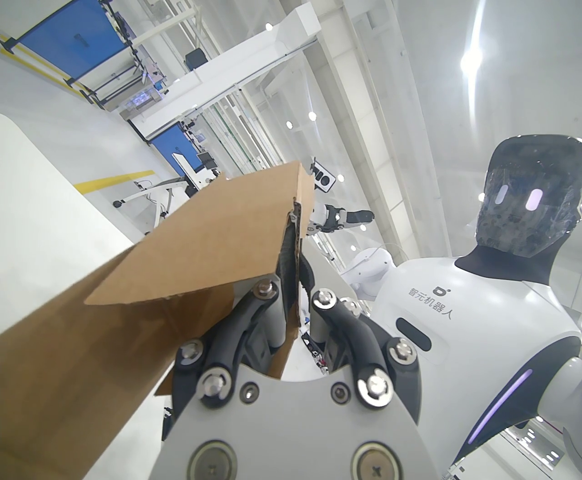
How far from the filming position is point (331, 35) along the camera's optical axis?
359.3 centimetres

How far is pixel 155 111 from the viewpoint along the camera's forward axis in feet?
14.115

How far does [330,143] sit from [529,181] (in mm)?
5580

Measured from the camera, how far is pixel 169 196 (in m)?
3.154

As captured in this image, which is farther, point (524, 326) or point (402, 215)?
point (402, 215)

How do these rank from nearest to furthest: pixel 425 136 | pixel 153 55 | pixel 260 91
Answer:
pixel 425 136 → pixel 153 55 → pixel 260 91

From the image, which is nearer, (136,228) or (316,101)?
(136,228)

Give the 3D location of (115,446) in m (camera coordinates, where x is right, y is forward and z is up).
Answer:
(-0.223, 0.238, -0.252)

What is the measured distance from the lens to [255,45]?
4.040 m

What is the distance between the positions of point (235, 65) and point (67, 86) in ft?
9.088

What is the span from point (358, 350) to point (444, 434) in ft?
1.224

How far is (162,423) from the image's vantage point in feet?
1.044

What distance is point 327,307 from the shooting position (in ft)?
0.273

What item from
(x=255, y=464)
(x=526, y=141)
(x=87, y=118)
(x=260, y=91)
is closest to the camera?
(x=255, y=464)

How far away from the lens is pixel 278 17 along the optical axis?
404.2cm

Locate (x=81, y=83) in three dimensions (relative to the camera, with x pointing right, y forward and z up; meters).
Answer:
(-3.192, 2.914, 2.316)

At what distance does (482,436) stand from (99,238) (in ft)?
2.666

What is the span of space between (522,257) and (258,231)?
48.2cm

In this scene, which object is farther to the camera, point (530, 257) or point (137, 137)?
point (137, 137)

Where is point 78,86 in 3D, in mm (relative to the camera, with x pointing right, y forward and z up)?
(-3256, 2926, 2288)

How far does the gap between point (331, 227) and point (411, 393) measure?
0.272 metres

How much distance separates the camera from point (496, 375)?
0.254 m

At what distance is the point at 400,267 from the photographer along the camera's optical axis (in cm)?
46.5
